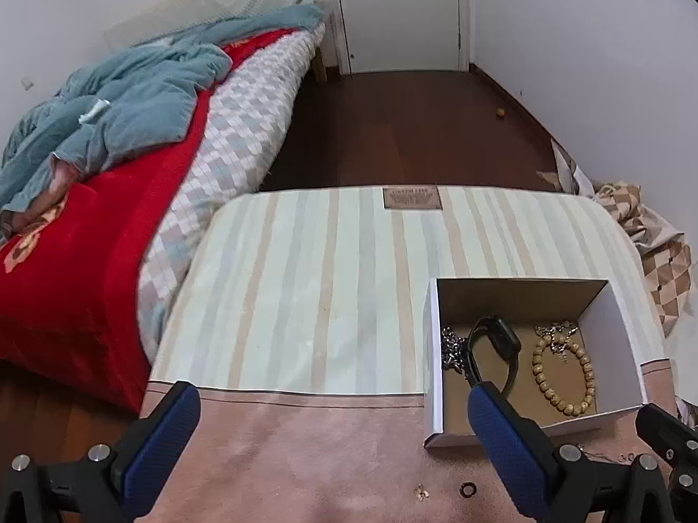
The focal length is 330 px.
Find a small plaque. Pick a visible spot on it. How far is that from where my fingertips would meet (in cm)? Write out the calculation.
Where the fingertips would meet: at (331, 373), depth ≈ 13.1 cm
Small plaque: at (396, 197), depth ≈ 40.8 cm
Ahead = object depth − fingertip depth = 40.8 − 13.1 = 27.7 cm
Right of the fingertips ≈ 8.3 cm
Down from the fingertips ≈ -15.4 cm
Total distance = √(ahead² + right² + down²) = √(27.7² + 8.3² + (-15.4)²) = 32.8 cm
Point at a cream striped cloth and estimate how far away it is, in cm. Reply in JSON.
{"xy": [304, 290], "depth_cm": 34.3}
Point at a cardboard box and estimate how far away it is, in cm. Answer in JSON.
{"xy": [457, 302], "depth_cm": 26.5}
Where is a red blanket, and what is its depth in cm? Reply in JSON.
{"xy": [60, 314], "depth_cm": 34.8}
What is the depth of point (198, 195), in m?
0.441
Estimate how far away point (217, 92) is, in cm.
67.9
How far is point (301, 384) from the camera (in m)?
0.284
